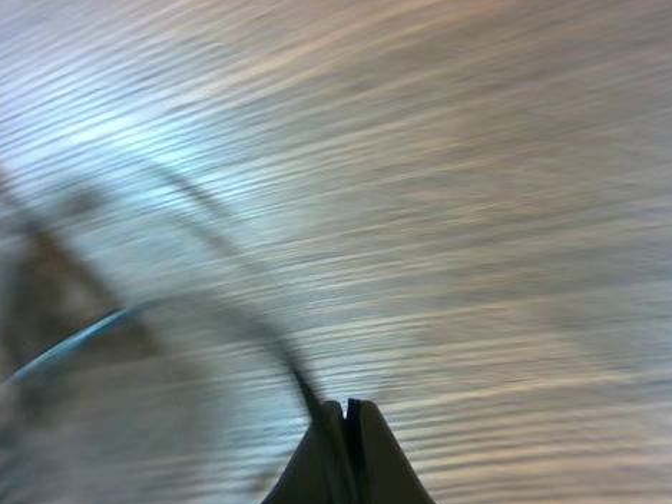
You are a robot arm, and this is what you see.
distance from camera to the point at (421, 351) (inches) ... 6.4
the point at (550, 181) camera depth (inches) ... 5.5
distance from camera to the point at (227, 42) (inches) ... 6.1
